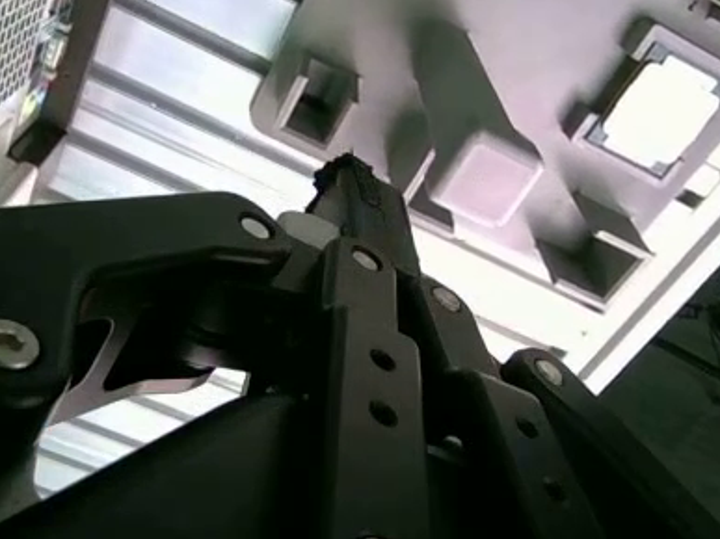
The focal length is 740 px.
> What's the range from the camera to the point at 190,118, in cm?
37.4 centimetres.
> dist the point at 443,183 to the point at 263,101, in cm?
16.0 centimetres.
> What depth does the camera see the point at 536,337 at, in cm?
45.7 centimetres.
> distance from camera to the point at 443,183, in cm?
23.7 centimetres.
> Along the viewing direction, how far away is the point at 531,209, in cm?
40.2 centimetres.
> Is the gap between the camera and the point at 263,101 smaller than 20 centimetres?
No.
